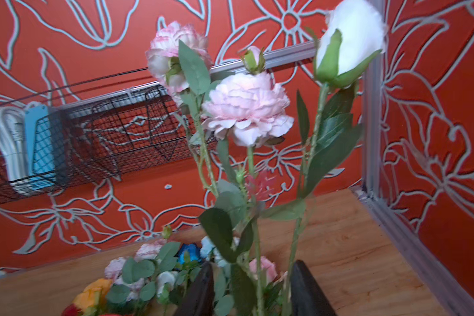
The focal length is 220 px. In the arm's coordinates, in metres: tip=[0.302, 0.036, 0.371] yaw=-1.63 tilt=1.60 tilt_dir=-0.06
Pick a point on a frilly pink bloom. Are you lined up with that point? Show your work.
Frilly pink bloom: at (244, 109)
Where the gripper would land if lowered vertically: below the picture
Error right in the picture ≈ 0.004 m
Error up in the picture ≈ 0.106 m
Picture right, in the arm's axes = (cos(yaw), sin(yaw)) = (cos(-1.63), sin(-1.63)) = (-0.059, -0.998)
Picture up, in the arm's axes = (-sin(yaw), cos(yaw)) = (0.998, -0.059)
Move = error right * picture right + error up * picture up = 0.004 * (-0.059, -0.998) + 0.106 * (0.998, -0.059) = (0.106, -0.010) m
Target = tip + move = (0.302, 0.036) + (0.106, -0.010) = (0.408, 0.026) m
Length of the move = sqrt(0.106^2 + (-0.010)^2) = 0.106 m
Lined up (within 0.02 m)? 0.106 >= 0.02, so no
